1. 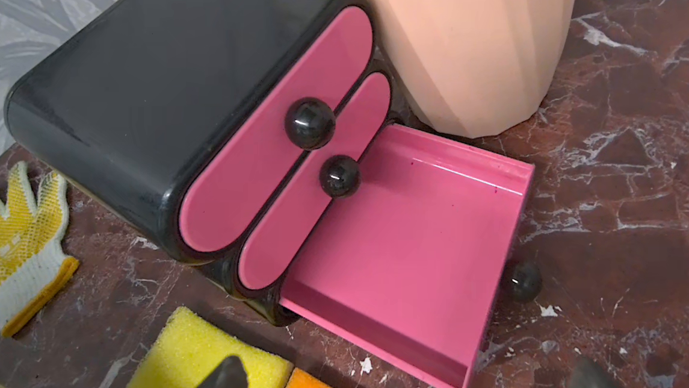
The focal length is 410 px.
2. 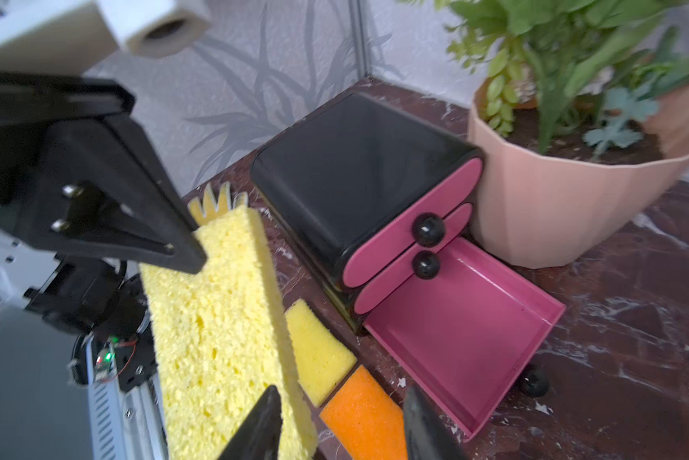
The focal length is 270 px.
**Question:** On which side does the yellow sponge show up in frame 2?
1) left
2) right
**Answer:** 1

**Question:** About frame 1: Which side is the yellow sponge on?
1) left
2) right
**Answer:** 1

